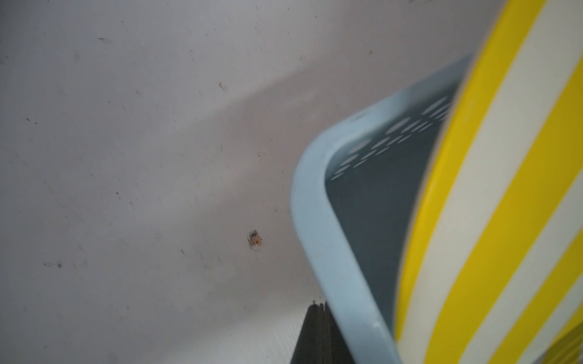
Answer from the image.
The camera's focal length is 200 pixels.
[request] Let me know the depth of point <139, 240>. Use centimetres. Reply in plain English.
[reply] I'd estimate 12.3cm.
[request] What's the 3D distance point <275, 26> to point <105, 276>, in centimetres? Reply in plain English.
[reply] Around 18.0cm.
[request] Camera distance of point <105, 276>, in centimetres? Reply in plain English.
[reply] Estimated at 12.1cm.
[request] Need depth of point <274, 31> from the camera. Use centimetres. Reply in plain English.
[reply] The depth is 13.4cm.
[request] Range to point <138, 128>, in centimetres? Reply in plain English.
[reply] About 12.6cm.
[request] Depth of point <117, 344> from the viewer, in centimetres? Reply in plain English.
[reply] It's roughly 12.0cm from the lens.
